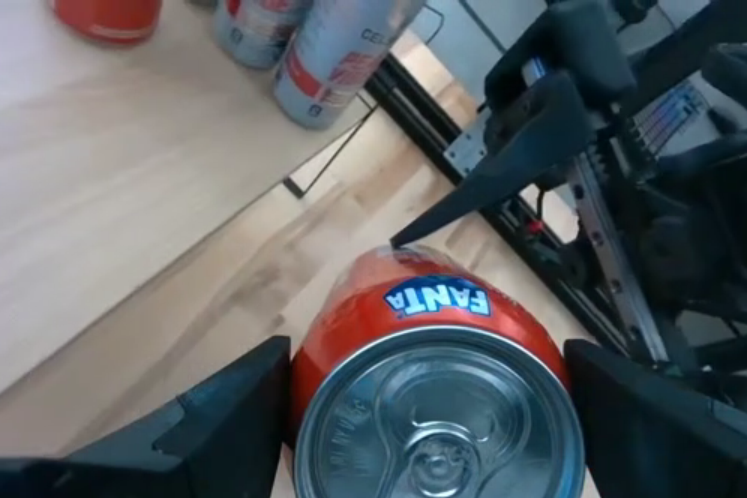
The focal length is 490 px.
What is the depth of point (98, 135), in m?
0.282
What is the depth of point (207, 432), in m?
0.066
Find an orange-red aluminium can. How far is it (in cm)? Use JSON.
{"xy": [117, 21], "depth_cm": 29.1}
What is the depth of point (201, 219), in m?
0.298
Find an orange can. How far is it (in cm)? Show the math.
Position in the image: (434, 420)
Edge pixels: (291, 393), (567, 393)
Size in pixels = 567 - 291 = 276 px
Actual size ~ 5.2 cm
Distance from the camera = focal length * actual size / size in pixels = 490 * 5.2 / 276 = 9.2 cm
